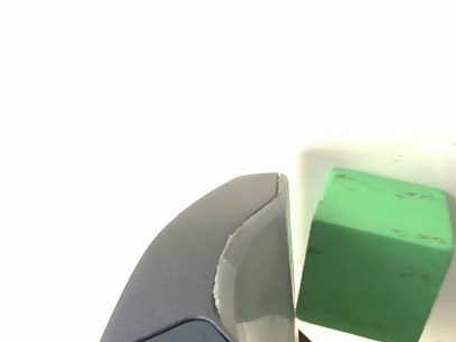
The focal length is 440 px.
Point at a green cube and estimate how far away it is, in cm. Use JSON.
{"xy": [381, 245], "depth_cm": 12.2}
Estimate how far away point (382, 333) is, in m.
0.135
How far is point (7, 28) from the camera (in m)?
0.163
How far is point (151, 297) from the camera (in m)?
0.079
